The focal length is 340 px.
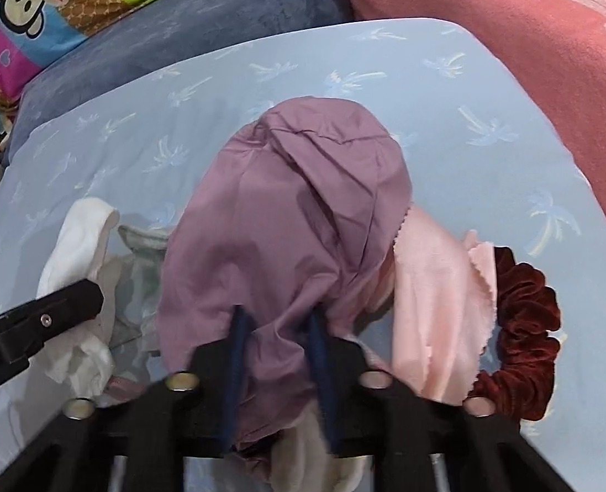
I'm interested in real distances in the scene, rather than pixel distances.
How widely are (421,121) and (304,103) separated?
0.130 metres

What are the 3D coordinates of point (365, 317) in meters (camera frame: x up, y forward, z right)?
(-0.034, 0.160, 0.030)

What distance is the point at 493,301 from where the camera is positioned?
0.124 m

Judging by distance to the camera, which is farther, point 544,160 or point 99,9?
point 99,9

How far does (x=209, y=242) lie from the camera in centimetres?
11.7

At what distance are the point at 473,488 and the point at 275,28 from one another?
2.185ft

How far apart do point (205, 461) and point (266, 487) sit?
1.31 inches

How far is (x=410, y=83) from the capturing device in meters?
0.249

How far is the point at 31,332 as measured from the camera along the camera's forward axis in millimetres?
102

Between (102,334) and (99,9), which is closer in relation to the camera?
(102,334)

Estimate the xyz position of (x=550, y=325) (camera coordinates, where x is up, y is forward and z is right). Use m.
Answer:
(-0.035, 0.116, 0.106)

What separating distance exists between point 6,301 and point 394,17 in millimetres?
625

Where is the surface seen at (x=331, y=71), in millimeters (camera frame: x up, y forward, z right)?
(154, 275, 27)

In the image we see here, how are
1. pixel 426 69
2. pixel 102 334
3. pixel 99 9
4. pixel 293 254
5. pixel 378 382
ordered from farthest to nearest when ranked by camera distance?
1. pixel 99 9
2. pixel 426 69
3. pixel 102 334
4. pixel 293 254
5. pixel 378 382

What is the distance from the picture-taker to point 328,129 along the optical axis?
11.9 centimetres

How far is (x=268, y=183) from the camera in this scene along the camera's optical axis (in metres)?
0.112

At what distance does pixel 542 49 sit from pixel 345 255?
13.69 inches

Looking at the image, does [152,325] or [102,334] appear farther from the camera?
[152,325]

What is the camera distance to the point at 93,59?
0.510 meters

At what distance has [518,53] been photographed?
0.280m

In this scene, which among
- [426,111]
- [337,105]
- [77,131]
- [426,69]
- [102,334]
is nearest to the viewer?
[337,105]

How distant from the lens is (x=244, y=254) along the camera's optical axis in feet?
0.365

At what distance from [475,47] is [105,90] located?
52.5 cm
